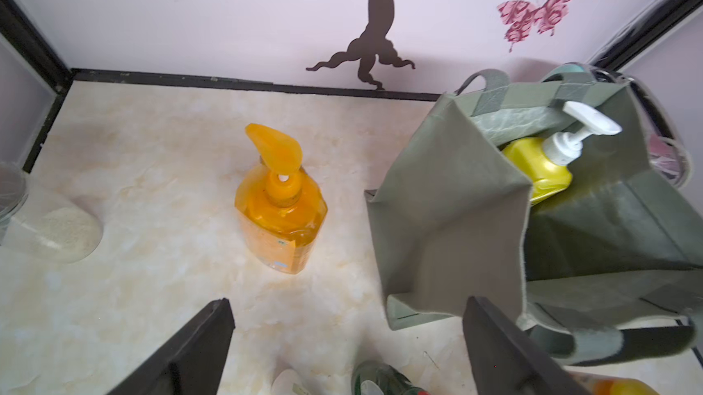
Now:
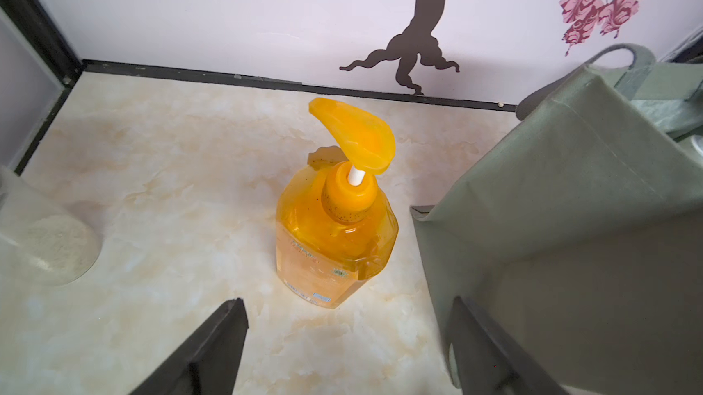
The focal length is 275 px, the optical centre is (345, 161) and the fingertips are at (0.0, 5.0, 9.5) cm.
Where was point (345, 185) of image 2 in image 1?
[276, 182]
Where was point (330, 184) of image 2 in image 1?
[266, 181]
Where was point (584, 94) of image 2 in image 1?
[448, 111]
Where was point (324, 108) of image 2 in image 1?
[254, 132]
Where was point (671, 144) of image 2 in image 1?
[493, 148]
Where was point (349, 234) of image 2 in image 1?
[288, 214]
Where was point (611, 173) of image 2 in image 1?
[469, 167]
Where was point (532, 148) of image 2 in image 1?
[429, 147]
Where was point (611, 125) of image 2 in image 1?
[464, 134]
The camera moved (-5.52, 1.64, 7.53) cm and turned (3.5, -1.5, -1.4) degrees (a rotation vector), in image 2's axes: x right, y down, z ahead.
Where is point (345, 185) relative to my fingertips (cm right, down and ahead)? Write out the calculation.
Same point in image 1: (276, 182)
Lens distortion: small
With the camera's turn undone = (276, 182) rotated by (-3.5, 1.5, 1.4) degrees = (282, 197)
Parallax in x = 282 − 345 = -63 px
Pixels from centre = 282 − 345 = -63 px
Depth = (focal length × move right − pixels from centre × move ahead) ÷ parallax = (275 × (-5.52) − (-63) × 7.53) ÷ (-63) = (-1518 − (-474.39)) ÷ (-63) = -1043.61 ÷ (-63) = 16.6 cm
Right of the camera = (x − centre x) × depth ÷ focal length = (345 − 345) × 16.6 ÷ 275 = 0.0 cm
Down from the camera = (y − centre y) × depth ÷ focal length = (185 − 161) × 16.6 ÷ 275 = 1.4 cm
From the fingertips = (right, down, depth) − fingertips = (0.0, 1.4, 16.6) − (0.0, 5.0, 9.5) = (0.0, -3.6, 7.1) cm
Between the fingers? no
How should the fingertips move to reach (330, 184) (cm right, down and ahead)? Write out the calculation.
Same point in image 1: (266, 181)
Lens distortion: small
With the camera's turn undone = (266, 181) rotated by (-3.5, 1.5, 1.4) degrees = (273, 196)
Parallax in x = 273 − 330 = -57 px
Pixels from centre = 273 − 345 = -72 px
Depth = (focal length × move right − pixels from centre × move ahead) ÷ parallax = (275 × (-5.52) − (-72) × 7.53) ÷ (-57) = (-1518 − (-542.16)) ÷ (-57) = -975.84 ÷ (-57) = 17.1 cm
Right of the camera = (x − centre x) × depth ÷ focal length = (330 − 345) × 17.1 ÷ 275 = -0.9 cm
Down from the camera = (y − centre y) × depth ÷ focal length = (184 − 161) × 17.1 ÷ 275 = 1.4 cm
From the fingertips = (right, down, depth) − fingertips = (-0.9, 1.4, 17.1) − (0.0, 5.0, 9.5) = (-0.9, -3.6, 7.6) cm
Between the fingers? no
